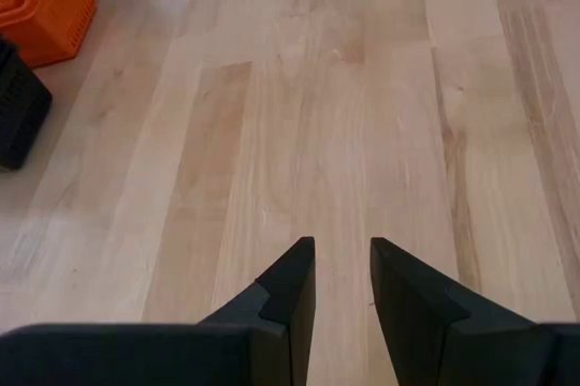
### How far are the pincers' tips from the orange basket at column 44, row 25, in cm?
39 centimeters.

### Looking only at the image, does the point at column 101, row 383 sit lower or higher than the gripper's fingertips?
Lower.

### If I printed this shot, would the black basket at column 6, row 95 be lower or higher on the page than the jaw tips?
Higher.

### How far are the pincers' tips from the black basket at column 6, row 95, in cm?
35 centimeters.

